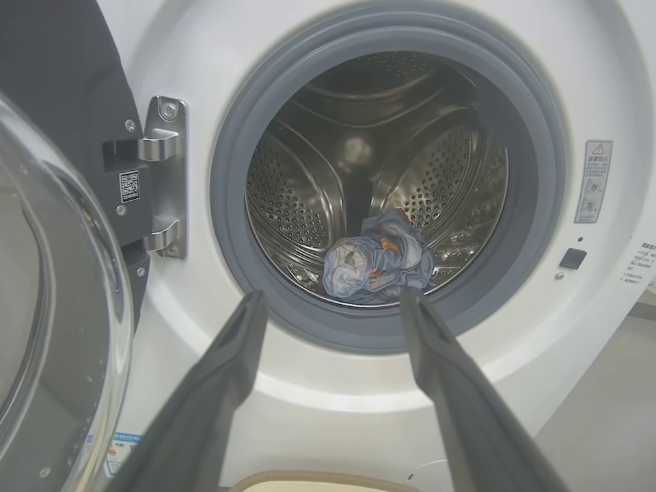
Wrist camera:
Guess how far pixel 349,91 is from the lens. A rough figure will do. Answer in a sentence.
The distance from the camera to pixel 349,91 is 52 cm.
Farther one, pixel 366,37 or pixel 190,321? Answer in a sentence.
Of the two, pixel 366,37 and pixel 190,321, the farther is pixel 190,321.
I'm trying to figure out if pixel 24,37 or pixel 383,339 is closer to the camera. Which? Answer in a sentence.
Of pixel 24,37 and pixel 383,339, the shallower in depth is pixel 24,37.
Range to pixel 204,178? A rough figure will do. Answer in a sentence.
The camera sees pixel 204,178 at a depth of 28 cm.
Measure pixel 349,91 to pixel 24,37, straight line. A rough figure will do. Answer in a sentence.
A straight line from pixel 349,91 to pixel 24,37 would be 45 cm long.
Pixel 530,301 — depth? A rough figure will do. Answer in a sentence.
The camera's distance to pixel 530,301 comes out to 35 cm.
